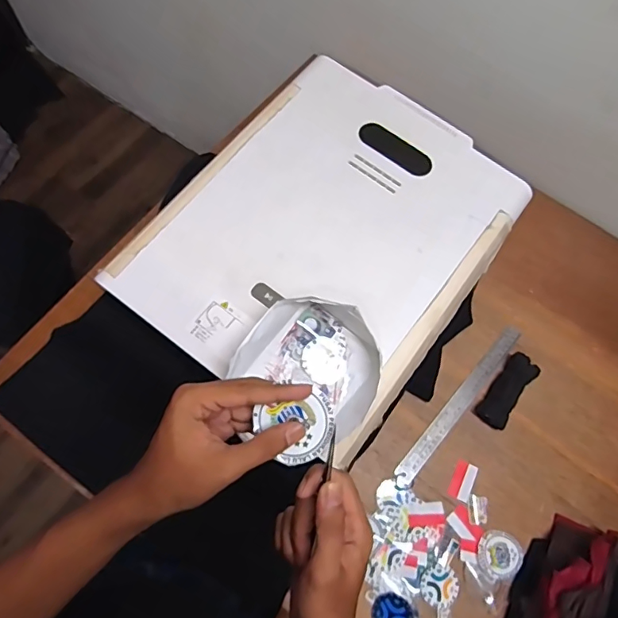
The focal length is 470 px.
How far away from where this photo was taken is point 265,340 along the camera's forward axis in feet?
1.887

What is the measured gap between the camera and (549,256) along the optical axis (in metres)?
0.873

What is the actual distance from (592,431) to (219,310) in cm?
62.6

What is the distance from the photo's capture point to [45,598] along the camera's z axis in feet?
1.119

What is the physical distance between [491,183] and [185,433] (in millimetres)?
576

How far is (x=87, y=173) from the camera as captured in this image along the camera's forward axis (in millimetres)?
1782

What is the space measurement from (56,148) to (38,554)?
6.130 ft

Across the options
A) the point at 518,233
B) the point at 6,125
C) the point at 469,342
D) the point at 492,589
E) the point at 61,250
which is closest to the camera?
the point at 492,589

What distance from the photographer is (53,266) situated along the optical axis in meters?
1.211

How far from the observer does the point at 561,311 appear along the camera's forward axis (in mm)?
840

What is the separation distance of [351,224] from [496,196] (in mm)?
221

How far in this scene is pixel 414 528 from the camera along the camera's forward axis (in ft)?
2.287

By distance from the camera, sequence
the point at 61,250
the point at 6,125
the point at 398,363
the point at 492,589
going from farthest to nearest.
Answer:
the point at 6,125
the point at 61,250
the point at 492,589
the point at 398,363

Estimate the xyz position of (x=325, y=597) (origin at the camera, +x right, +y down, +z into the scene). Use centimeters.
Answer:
(1.2, 20.6, 33.9)

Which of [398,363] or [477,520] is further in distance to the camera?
[477,520]

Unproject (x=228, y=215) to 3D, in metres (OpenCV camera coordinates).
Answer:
(-0.112, -0.129, 0.658)

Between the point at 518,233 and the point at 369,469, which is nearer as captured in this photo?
the point at 369,469

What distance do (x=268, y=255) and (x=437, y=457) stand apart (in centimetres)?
40.7

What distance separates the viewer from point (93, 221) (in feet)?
5.766

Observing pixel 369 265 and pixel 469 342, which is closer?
pixel 369 265

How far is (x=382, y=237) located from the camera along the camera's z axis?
26.23 inches

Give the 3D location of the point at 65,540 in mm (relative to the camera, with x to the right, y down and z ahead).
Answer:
(-174, 165, 339)

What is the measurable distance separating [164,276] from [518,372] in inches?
22.17
